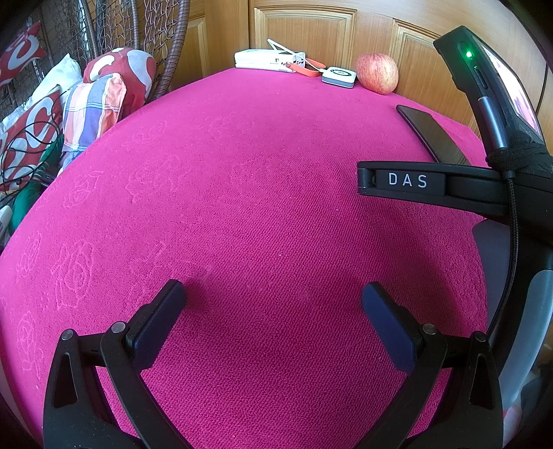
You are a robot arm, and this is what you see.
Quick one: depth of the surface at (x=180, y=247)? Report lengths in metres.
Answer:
0.124 metres.
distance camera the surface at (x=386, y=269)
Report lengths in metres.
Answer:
0.113 metres.
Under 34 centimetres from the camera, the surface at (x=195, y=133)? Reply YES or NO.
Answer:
YES.
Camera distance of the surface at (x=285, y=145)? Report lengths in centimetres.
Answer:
18.6 centimetres.
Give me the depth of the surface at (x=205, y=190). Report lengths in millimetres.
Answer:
152 millimetres.
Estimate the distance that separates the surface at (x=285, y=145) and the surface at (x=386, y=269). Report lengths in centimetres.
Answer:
13.6 centimetres.
